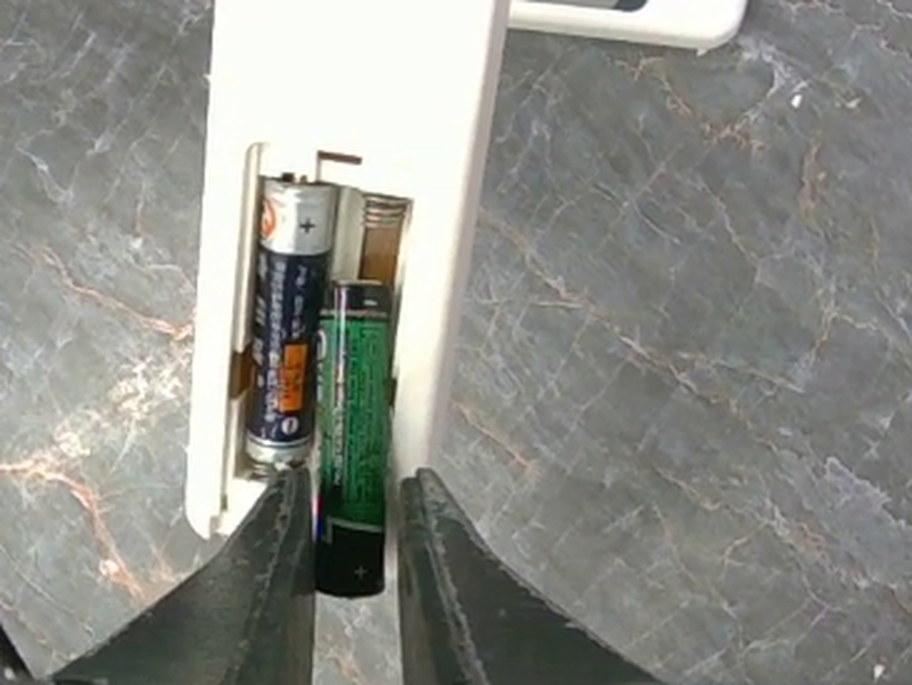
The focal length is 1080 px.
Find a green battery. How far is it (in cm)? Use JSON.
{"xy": [356, 428], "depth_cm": 14.5}
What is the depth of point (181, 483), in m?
0.35
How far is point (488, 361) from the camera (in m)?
0.33
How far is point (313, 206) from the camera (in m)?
0.14
